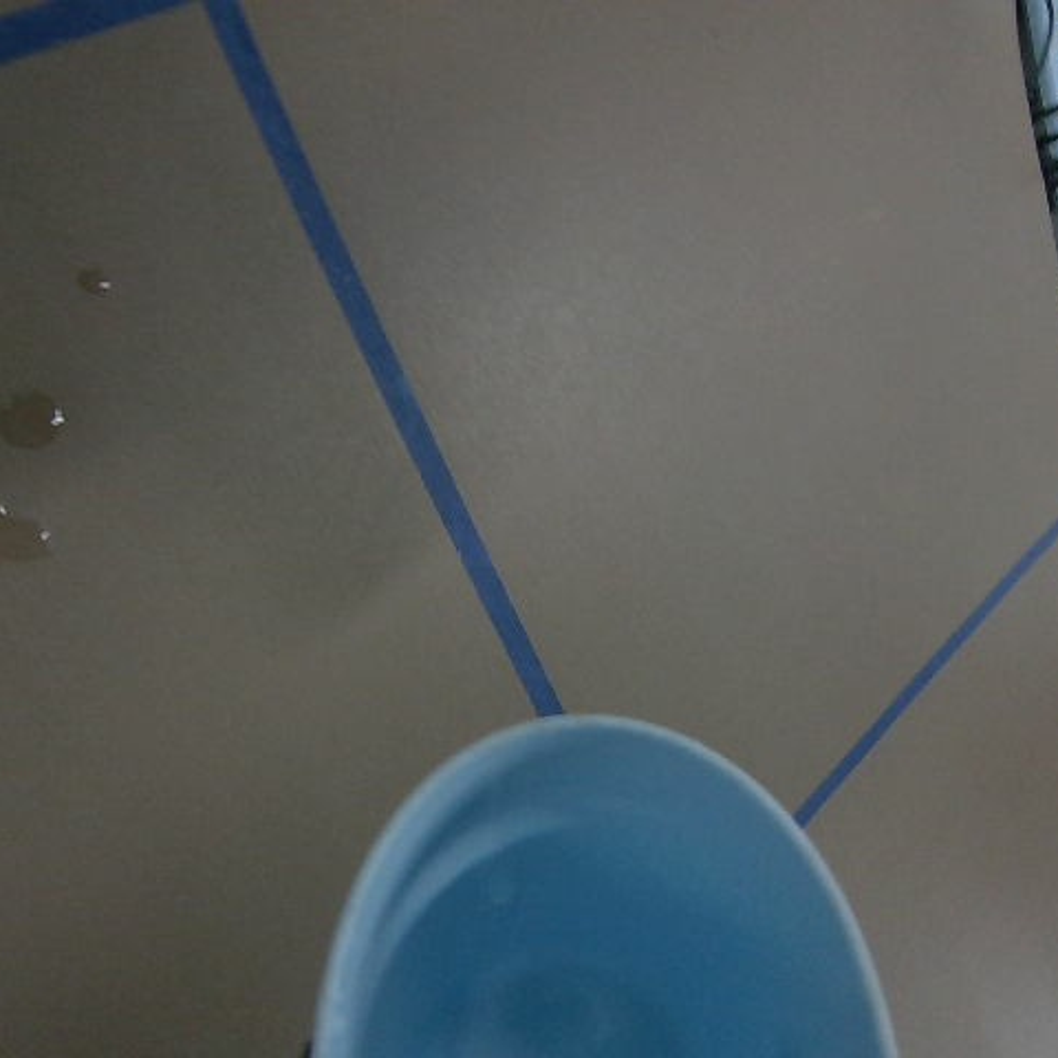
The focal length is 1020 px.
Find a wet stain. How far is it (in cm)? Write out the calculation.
Pixel: (29, 424)
Edge pixels: (10, 441), (52, 399)
Span in the image = √((52 − 10)² + (441 − 399)²) = 59 px
Physical span ≈ 1.4 cm
Depth = focal length × physical span ÷ span in the image = 1020 × 1.4 ÷ 59 = 24.2 cm
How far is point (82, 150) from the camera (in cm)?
25.3
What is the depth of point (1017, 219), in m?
0.513
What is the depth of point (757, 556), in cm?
41.7
